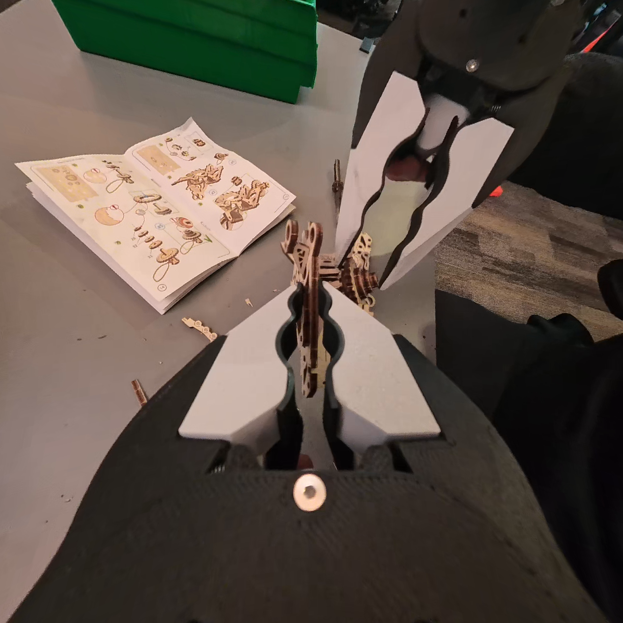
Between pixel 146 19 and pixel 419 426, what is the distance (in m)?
0.455

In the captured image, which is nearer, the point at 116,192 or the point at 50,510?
the point at 50,510

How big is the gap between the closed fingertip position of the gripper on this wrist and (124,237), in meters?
0.178

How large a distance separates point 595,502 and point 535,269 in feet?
5.383

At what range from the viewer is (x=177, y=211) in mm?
254

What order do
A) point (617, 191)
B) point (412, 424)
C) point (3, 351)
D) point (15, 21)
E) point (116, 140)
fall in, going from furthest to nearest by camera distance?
point (15, 21), point (116, 140), point (617, 191), point (3, 351), point (412, 424)

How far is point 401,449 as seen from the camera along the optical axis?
6.0 centimetres

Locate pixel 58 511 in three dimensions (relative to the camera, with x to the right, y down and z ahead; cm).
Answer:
(-15.8, 12.5, 16.3)

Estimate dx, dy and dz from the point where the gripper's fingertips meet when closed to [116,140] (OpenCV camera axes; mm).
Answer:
(-206, -166, 125)

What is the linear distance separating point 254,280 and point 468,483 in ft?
0.745

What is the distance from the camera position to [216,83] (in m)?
0.342

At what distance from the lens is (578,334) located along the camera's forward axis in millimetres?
324

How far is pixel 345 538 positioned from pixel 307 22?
0.421 meters

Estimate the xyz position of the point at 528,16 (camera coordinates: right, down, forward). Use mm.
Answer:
(99, -135, 120)

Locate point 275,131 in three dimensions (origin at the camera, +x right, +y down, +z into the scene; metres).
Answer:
(-0.047, -0.232, 0.337)

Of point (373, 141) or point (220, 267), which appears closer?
point (373, 141)

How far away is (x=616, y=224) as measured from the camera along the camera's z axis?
5.735 feet

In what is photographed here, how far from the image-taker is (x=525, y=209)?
5.174 ft

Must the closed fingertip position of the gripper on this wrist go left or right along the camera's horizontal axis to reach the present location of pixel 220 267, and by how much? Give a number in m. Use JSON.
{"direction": "left", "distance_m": 0.087}

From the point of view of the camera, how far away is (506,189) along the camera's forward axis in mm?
1616

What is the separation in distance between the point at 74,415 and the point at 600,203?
46.3 cm

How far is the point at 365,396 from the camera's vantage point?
72mm

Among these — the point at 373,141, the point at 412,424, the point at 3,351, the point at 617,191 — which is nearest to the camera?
the point at 412,424

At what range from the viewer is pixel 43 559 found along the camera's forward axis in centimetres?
15.4

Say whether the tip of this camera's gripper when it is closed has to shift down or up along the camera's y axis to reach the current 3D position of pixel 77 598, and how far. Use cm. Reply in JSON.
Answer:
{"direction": "down", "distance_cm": 5.7}

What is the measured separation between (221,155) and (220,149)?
15mm

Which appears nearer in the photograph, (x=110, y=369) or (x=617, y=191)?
(x=110, y=369)
